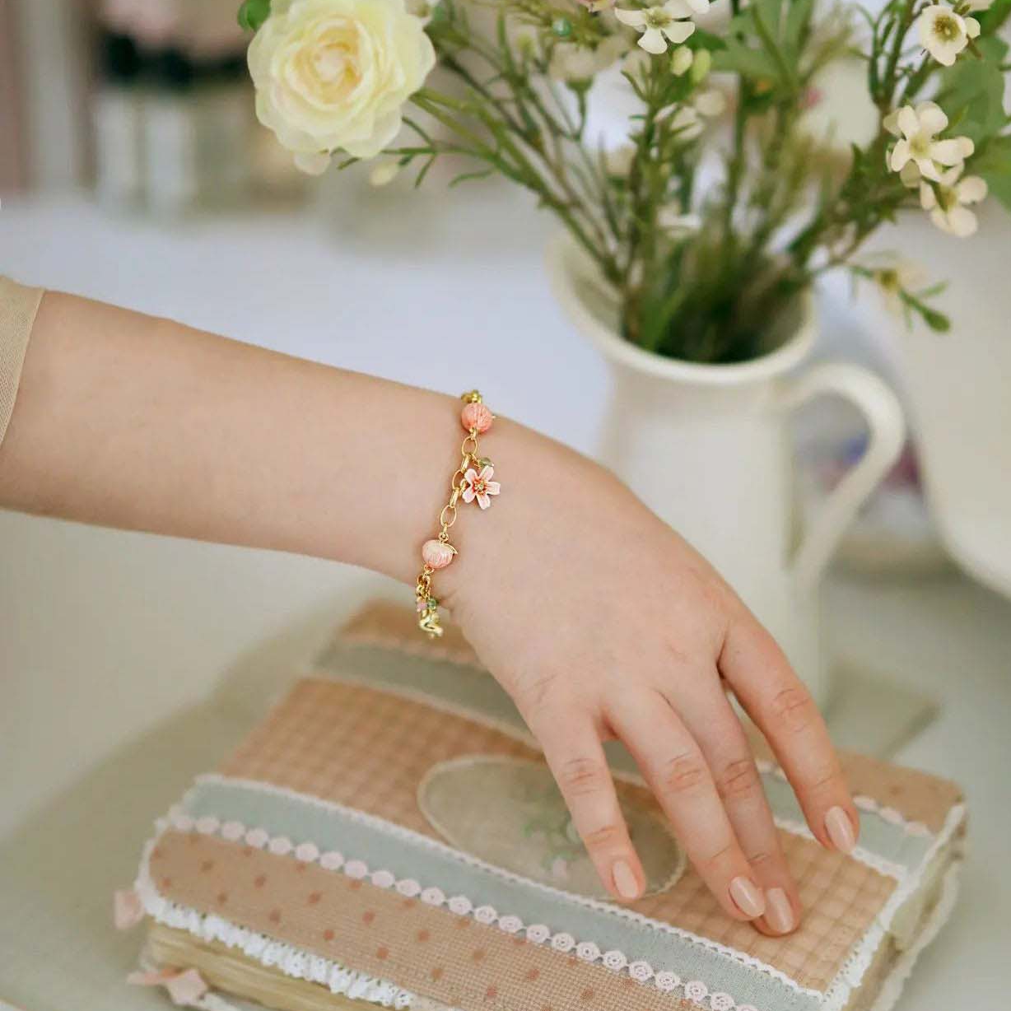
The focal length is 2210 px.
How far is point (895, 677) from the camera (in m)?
0.706
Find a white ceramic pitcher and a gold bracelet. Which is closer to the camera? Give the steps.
White ceramic pitcher: at (733, 456), depth ≈ 62.9 cm
Gold bracelet: at (459, 491), depth ≈ 55.7 cm
Compare the depths: 55.7 < 62.9
Closer to the camera: gold bracelet
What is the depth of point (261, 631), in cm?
72.9
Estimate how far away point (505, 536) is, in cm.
55.6
